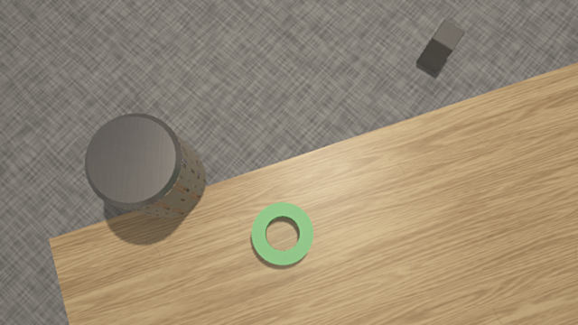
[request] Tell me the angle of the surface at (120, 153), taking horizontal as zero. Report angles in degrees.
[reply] Approximately 0 degrees
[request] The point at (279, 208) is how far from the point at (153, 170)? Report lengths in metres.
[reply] Approximately 0.131 meters
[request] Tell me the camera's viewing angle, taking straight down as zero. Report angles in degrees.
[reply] Approximately 11 degrees
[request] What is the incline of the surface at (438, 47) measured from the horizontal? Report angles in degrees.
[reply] Approximately 89 degrees
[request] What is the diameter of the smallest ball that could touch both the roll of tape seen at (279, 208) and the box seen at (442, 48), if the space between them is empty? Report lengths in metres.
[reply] Approximately 0.195 meters
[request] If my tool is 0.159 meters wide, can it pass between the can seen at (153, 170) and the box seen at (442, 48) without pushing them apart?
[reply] Yes
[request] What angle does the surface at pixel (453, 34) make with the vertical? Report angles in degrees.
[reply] Approximately 90 degrees
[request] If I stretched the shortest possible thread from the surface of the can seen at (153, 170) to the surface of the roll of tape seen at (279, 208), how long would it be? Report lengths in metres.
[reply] Approximately 0.058 meters
